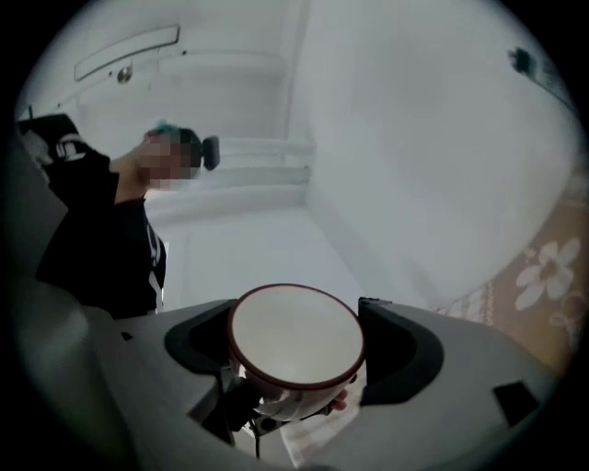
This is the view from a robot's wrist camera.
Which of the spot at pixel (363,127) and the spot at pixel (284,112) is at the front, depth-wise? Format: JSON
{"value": "spot at pixel (363,127)"}
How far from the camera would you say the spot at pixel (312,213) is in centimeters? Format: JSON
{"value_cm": 114.0}
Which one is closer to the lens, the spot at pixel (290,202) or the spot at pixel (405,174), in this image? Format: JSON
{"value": "spot at pixel (405,174)"}
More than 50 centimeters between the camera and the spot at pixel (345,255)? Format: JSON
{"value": true}
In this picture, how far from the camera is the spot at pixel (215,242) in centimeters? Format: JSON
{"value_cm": 81.6}
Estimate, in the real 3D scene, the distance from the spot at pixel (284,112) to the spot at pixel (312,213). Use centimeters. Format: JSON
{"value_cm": 118.1}
